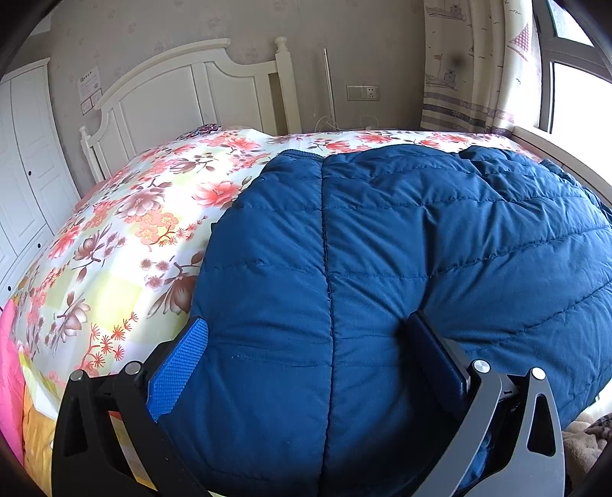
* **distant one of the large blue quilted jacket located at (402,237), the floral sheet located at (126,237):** floral sheet
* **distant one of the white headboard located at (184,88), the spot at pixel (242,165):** white headboard located at (184,88)
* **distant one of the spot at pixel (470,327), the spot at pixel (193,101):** spot at pixel (193,101)
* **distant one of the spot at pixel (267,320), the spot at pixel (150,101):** spot at pixel (150,101)
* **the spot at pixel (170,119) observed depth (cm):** 100.3
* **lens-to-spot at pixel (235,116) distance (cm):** 103.9
